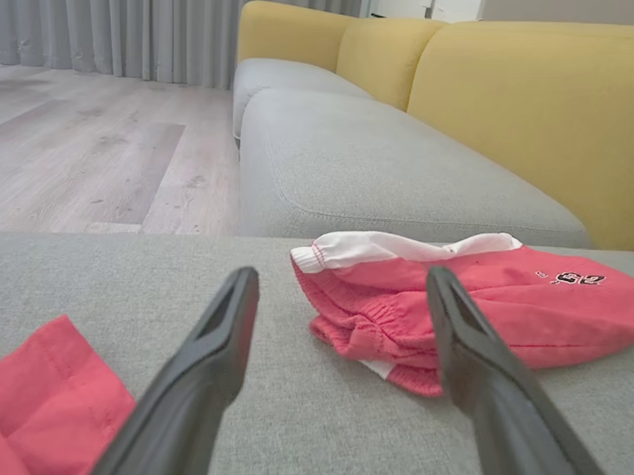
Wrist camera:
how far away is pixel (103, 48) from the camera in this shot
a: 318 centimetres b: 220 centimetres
a
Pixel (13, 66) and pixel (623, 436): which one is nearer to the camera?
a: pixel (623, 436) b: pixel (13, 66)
a
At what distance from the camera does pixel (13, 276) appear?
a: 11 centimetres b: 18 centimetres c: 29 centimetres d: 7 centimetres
c
